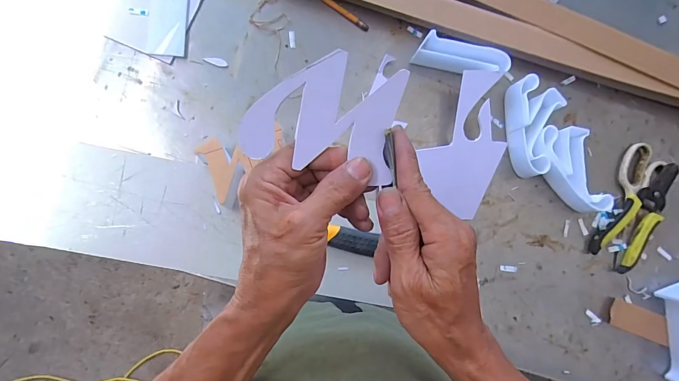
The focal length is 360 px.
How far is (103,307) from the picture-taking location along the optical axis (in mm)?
1150

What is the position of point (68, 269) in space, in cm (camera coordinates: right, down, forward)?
(-86.3, 25.2, 114.6)

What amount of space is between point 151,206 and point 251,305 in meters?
0.31

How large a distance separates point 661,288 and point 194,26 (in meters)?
0.77

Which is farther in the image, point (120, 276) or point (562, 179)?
point (120, 276)

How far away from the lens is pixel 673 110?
21.61 inches

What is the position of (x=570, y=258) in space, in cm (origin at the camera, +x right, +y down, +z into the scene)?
(33.6, 9.9, 52.3)

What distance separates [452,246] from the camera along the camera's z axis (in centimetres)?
22.4

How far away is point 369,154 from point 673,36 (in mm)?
637

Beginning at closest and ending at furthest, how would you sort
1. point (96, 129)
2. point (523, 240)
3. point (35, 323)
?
1. point (96, 129)
2. point (523, 240)
3. point (35, 323)

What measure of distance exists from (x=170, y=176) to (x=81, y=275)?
3.099 feet

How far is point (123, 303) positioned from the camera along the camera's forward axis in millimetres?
1158

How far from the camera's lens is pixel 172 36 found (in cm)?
49.2

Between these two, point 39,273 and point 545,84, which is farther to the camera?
point 39,273

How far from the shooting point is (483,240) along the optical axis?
511 mm

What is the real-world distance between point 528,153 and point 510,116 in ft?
0.21

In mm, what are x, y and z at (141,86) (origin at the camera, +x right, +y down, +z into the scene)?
(-267, -140, 487)

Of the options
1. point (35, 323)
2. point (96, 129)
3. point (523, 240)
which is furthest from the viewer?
point (35, 323)

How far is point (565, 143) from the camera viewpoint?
495 mm

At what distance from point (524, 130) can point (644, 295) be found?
0.31 meters

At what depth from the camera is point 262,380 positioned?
27.6 cm

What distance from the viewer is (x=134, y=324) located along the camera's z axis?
116.5 cm

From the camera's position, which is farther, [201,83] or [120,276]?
[120,276]
